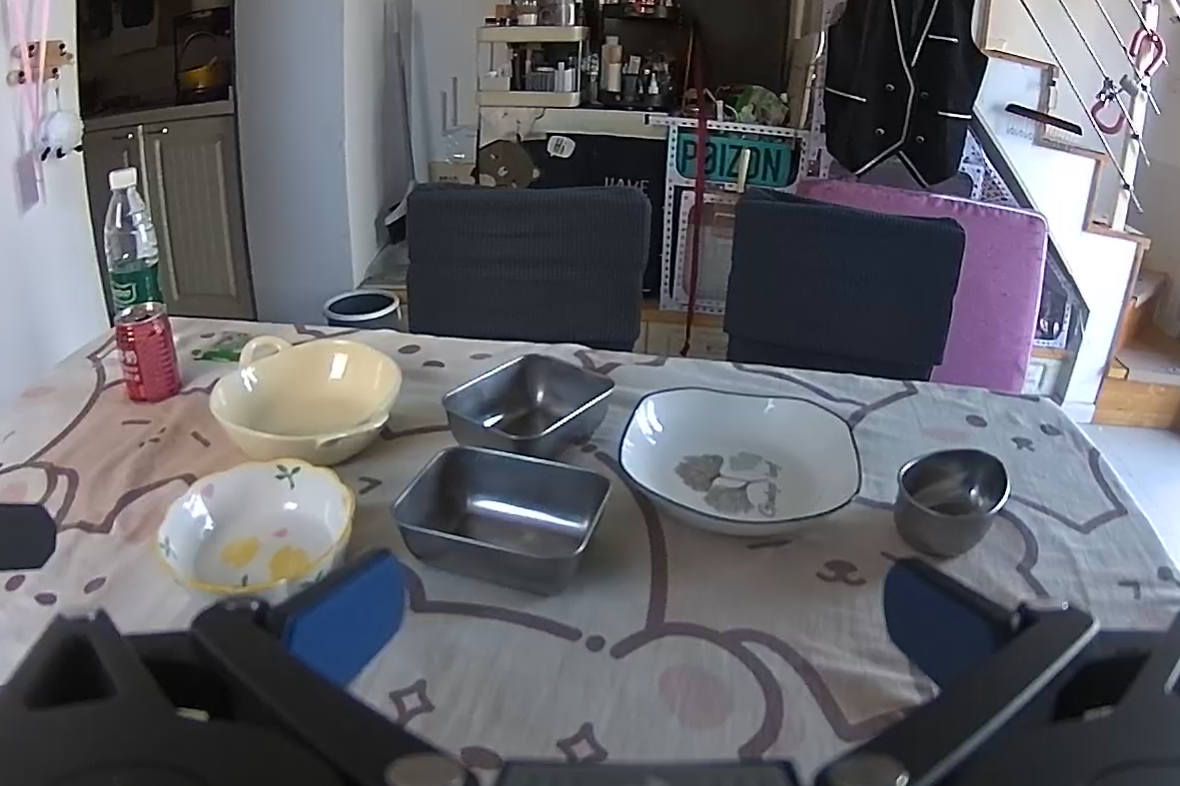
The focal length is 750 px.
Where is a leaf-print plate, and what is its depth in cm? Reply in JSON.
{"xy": [740, 461], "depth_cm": 64.2}
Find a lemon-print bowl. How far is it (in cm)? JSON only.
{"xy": [254, 526], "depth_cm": 49.6}
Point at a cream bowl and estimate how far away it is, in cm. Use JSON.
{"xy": [305, 399], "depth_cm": 65.5}
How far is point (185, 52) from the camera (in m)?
2.12
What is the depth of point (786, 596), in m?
0.49
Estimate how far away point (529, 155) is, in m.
2.25
